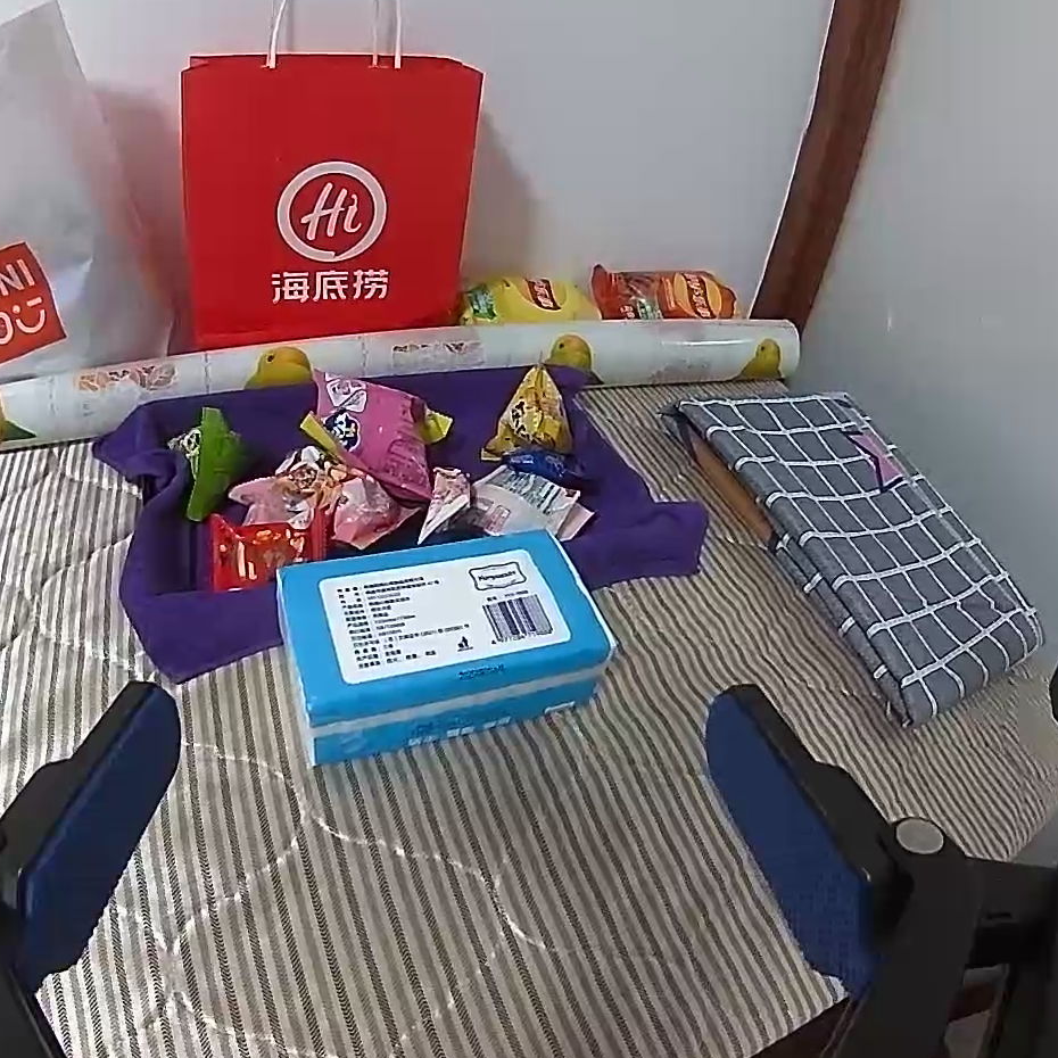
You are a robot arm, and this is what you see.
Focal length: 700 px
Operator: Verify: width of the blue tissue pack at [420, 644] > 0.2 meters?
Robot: no
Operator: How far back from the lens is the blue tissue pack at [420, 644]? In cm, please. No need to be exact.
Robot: 32 centimeters
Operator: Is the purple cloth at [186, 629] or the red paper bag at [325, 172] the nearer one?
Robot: the purple cloth
